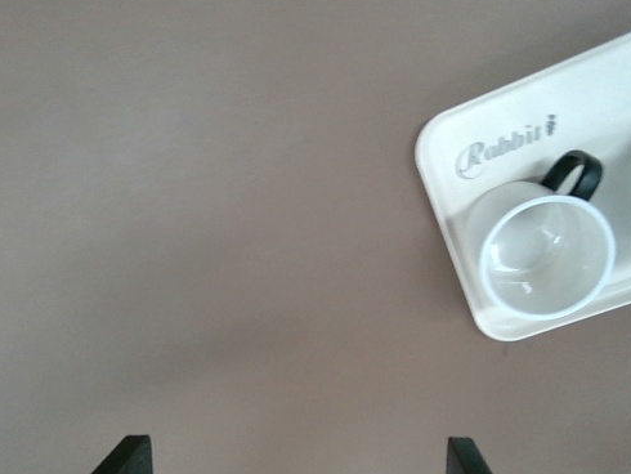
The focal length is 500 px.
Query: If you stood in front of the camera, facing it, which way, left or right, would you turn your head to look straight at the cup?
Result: left
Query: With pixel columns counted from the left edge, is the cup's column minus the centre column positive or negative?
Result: positive
